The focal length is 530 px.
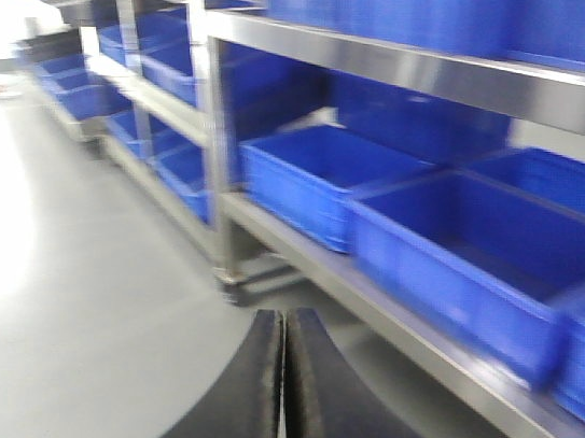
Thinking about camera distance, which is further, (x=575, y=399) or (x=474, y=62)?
(x=575, y=399)

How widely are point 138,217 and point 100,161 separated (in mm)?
775

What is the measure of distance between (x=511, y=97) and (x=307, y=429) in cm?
67.5

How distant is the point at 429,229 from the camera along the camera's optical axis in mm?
1258

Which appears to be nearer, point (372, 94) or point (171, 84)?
point (372, 94)

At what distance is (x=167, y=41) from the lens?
2.062 metres

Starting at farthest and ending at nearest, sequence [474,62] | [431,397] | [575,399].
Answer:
1. [431,397]
2. [575,399]
3. [474,62]

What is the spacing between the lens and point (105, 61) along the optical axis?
7.823 ft

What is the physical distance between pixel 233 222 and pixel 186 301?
0.322m

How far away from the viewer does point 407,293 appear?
1032mm

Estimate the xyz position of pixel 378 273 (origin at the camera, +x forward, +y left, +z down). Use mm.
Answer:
(1094, -175, 113)

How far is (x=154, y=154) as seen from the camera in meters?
2.189

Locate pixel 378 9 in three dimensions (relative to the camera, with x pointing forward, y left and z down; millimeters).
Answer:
(926, -148, -363)

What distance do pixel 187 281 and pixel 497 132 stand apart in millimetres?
1073

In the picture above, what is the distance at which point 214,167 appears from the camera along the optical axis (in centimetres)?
151.0

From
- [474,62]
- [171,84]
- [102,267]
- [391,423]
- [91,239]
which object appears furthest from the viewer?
[91,239]

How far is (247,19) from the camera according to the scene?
46.42 inches

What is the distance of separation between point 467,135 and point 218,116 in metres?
0.644

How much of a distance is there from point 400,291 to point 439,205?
0.296 m

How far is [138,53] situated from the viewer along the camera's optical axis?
6.537 ft

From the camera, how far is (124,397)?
52.07 inches

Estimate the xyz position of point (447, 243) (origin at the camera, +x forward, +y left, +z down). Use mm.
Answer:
(1276, -367, 59)
